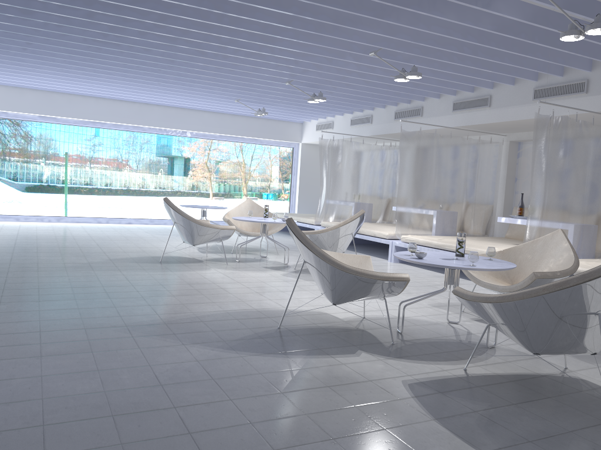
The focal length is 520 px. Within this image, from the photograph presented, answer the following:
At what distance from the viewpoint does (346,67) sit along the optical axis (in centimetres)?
638

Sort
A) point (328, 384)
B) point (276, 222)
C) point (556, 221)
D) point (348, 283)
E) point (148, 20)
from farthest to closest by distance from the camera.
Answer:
point (276, 222)
point (556, 221)
point (148, 20)
point (348, 283)
point (328, 384)

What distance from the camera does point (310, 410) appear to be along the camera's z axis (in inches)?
89.0

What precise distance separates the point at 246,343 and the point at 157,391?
87 cm

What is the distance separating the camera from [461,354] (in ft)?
10.5

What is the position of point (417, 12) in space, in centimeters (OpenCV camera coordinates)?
(96, -174, 427)

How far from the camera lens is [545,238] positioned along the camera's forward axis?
14.4 feet

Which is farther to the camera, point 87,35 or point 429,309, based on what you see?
point 87,35

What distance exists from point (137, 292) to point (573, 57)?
5105 mm

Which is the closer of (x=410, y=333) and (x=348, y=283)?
(x=348, y=283)

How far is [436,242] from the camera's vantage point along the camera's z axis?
651cm

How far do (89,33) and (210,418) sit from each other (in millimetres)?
4981

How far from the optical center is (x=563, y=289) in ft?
7.70

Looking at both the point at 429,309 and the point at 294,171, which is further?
the point at 294,171

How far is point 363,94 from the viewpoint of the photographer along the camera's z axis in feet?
26.8

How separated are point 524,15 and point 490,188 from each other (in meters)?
4.07

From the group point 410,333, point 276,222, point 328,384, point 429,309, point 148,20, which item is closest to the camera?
point 328,384

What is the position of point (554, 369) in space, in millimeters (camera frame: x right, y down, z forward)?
(1482, 843, 3032)

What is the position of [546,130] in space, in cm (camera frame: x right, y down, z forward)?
(247, -95, 524)

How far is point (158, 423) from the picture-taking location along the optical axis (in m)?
2.05

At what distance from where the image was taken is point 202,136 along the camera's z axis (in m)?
11.1

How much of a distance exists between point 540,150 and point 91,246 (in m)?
5.58

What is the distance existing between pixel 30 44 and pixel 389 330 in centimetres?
560
